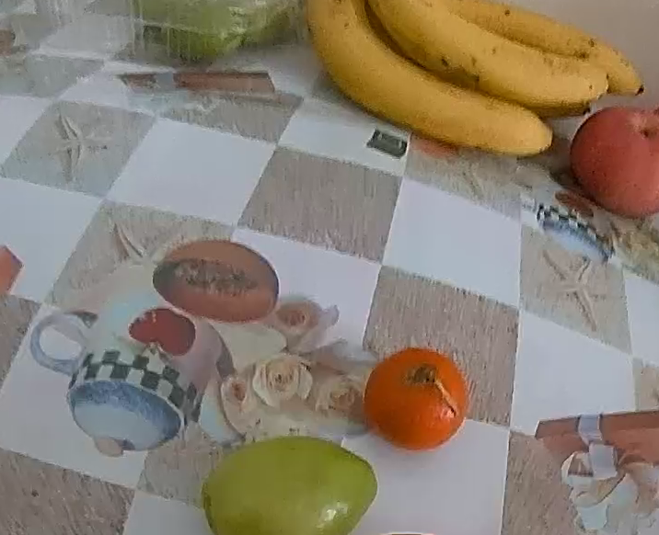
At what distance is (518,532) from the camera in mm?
187

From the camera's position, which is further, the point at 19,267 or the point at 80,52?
the point at 80,52

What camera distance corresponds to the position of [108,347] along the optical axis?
0.682 feet

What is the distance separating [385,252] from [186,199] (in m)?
0.096

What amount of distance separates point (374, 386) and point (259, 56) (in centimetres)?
25.9

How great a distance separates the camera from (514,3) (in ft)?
1.270

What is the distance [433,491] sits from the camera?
19.2 centimetres

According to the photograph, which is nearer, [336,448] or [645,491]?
[336,448]

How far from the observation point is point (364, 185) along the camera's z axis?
0.286 m

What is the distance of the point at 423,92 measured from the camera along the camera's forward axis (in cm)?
31.2

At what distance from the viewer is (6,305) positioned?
0.212 meters

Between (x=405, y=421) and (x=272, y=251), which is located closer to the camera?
(x=405, y=421)

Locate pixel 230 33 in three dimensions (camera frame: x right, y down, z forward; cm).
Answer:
(-6.2, -14.6, 32.2)

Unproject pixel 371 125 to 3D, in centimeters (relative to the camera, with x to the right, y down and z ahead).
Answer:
(2.2, -8.4, 32.3)

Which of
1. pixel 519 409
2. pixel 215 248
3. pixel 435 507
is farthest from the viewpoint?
pixel 215 248

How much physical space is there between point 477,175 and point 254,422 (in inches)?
7.58

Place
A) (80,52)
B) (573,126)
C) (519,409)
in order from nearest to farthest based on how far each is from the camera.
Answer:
(519,409), (80,52), (573,126)

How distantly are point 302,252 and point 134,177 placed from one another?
0.304 feet

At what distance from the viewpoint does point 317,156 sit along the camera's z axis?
0.965ft

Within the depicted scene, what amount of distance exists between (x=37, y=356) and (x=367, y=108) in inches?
9.00

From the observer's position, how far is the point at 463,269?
0.262 meters

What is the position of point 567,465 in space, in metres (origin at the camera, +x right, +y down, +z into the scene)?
(0.099, 0.079, 0.208)

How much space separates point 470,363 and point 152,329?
13.1 cm
